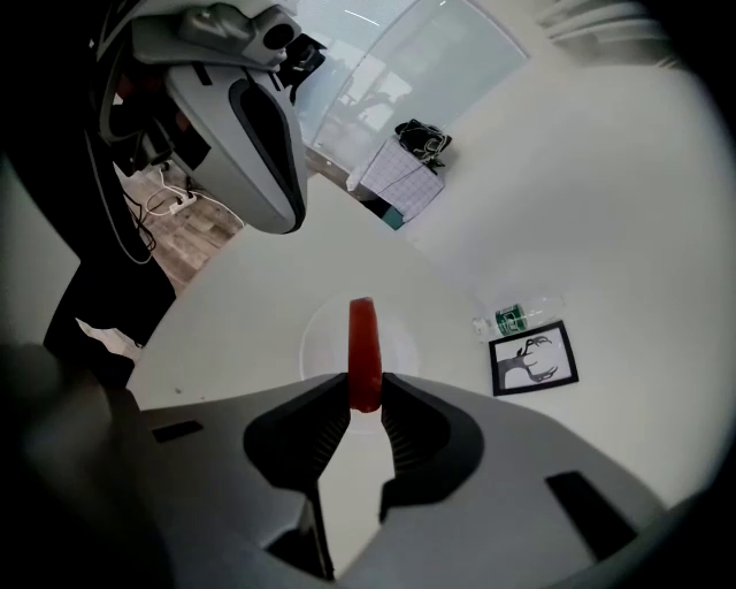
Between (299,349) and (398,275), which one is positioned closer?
(299,349)

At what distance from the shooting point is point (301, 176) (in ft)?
0.307

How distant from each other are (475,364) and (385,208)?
5.262 feet

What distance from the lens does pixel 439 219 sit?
3.544 feet

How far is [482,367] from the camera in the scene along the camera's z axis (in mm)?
354

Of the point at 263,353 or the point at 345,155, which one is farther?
the point at 345,155

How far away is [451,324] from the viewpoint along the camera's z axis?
338 mm

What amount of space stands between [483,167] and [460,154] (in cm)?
66.5

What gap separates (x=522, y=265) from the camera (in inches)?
17.94

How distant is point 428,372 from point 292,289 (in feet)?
0.738

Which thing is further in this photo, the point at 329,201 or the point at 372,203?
the point at 372,203

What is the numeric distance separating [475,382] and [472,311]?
0.193 m

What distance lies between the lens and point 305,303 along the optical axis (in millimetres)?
184

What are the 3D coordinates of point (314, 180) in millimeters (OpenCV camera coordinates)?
(-99, -203, 278)

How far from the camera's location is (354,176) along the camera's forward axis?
1.322 m

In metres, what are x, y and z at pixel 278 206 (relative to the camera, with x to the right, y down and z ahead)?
(-0.045, -0.043, 0.077)

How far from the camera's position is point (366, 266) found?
264mm

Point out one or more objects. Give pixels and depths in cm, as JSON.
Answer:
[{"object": "plate", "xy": [317, 337], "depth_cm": 17.4}, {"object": "meat", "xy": [363, 344], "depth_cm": 10.7}]
